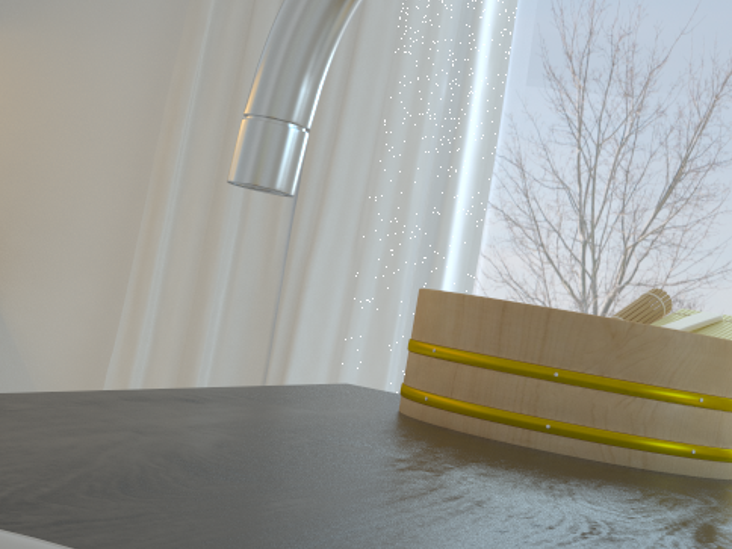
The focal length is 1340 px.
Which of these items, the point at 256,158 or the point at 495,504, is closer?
the point at 256,158

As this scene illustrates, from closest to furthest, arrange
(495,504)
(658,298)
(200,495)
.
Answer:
(200,495)
(495,504)
(658,298)

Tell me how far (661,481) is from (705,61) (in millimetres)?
1786

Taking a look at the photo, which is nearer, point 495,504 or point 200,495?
point 200,495

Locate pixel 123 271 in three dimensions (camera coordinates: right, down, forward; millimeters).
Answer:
(-556, -7, 3042)

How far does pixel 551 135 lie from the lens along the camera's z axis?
9.51ft

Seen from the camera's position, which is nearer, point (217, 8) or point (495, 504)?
point (495, 504)

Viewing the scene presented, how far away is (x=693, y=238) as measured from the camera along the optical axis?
2.81 meters

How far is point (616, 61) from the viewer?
9.43ft

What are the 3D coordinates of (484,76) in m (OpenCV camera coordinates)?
(0.25, -0.42, 2.80)

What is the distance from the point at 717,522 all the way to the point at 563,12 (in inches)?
81.9

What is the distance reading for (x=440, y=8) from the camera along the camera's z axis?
2.79 metres

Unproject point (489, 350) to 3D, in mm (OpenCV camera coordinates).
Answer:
(122, 74, 1348)

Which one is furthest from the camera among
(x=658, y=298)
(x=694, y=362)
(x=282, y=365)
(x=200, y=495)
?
(x=282, y=365)

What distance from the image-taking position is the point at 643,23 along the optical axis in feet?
9.40

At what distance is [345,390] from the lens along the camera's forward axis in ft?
5.45

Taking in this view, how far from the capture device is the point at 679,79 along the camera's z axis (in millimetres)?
2837

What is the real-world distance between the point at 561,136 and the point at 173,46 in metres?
0.91

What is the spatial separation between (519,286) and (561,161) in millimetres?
284

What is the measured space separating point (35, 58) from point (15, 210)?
1.21 ft

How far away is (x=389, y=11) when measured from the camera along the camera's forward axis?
2830mm

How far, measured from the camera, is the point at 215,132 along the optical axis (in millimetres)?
2937

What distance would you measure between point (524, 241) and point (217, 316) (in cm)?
68
